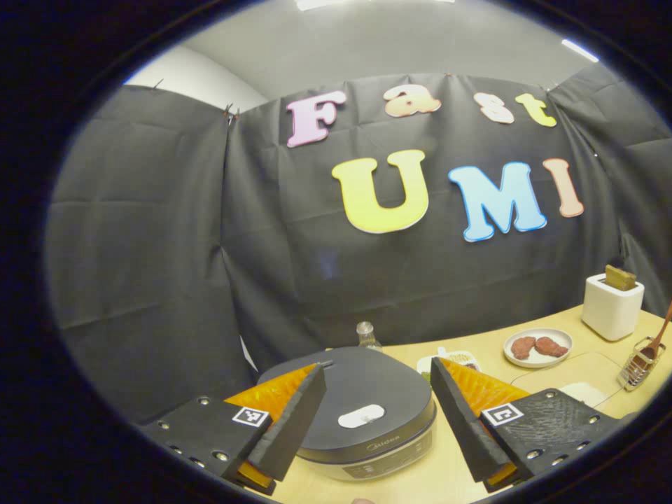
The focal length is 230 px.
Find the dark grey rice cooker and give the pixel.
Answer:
(355, 413)

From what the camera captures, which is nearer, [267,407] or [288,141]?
[267,407]

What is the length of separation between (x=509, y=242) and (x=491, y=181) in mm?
289

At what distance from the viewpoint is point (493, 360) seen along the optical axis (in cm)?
45.8

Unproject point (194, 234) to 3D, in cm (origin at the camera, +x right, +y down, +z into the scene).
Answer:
(-57.4, -7.9, 76.5)

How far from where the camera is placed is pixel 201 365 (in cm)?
59.6

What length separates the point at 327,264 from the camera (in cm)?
84.3

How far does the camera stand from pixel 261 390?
93 mm

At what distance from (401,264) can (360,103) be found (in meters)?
0.862

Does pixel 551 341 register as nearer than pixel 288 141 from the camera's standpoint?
Yes

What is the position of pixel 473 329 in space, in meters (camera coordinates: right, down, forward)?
(0.541, 0.359, 0.726)

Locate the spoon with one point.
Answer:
(663, 330)

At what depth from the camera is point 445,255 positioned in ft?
2.459

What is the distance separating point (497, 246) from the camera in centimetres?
69.1

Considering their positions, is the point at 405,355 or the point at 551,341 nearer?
the point at 551,341

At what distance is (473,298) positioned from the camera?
724 mm

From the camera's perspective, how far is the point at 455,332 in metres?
0.744

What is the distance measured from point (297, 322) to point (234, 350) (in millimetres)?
301

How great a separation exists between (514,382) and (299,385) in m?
0.568
